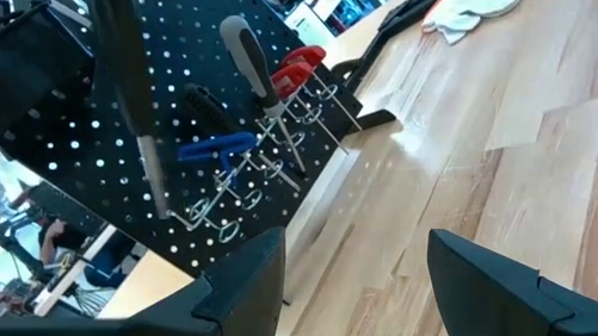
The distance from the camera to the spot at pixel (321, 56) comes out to 43.1 cm.
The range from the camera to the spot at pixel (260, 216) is 43.3 cm.
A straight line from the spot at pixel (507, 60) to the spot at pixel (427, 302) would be 26.7 cm long.
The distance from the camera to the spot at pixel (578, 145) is 24.6 cm.
